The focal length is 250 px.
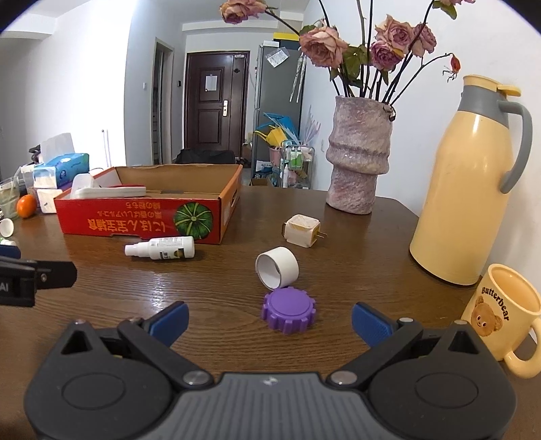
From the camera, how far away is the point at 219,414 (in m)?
0.043

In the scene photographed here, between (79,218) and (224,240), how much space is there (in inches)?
10.36

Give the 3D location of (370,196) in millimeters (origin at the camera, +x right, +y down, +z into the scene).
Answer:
(210, -101, 501)

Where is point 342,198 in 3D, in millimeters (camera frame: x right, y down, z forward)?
(148, -95, 509)

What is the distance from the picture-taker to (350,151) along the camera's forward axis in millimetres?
448

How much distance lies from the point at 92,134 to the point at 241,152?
2.804 metres

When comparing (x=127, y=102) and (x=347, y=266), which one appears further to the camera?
(x=127, y=102)

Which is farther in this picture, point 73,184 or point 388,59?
point 73,184

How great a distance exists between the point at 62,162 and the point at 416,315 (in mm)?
722

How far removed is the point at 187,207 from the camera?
1.087 ft

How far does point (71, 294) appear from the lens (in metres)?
0.235

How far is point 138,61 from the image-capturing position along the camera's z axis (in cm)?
210.8

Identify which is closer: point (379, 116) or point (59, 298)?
point (59, 298)

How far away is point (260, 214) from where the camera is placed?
472 millimetres

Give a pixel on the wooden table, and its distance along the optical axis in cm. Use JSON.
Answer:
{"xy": [355, 271], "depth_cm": 33.0}

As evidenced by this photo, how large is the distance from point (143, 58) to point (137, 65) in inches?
8.22

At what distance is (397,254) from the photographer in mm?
378

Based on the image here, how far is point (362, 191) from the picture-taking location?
19.29 inches
